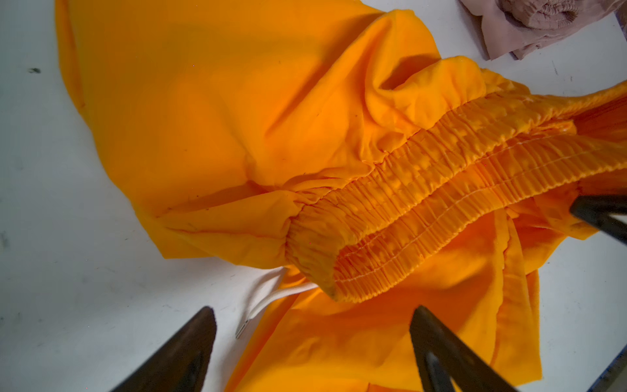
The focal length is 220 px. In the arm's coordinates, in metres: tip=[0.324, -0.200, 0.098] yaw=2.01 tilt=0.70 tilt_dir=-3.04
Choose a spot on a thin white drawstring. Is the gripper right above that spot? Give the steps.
Thin white drawstring: at (299, 287)
Going straight down, the gripper lands at: (281, 280)
Error right in the picture ≈ 0.012 m
Error up in the picture ≈ -0.003 m
Picture right, in the arm's axes = (cos(yaw), sin(yaw)) = (cos(2.01), sin(2.01)) = (-0.425, 0.905)
Picture up, in the arm's axes = (-sin(yaw), cos(yaw)) = (-0.905, -0.425)
Move = error right × picture right + error up × picture up = 0.012 × (-0.425, 0.905) + (-0.003) × (-0.905, -0.425) = (-0.002, 0.012) m
Target = tip + move = (0.324, -0.200) + (-0.002, 0.012) = (0.322, -0.188) m
Length of the move = √((-0.002)² + 0.012²) = 0.012 m
Lined up (within 0.02 m)? 0.012 < 0.02, so yes
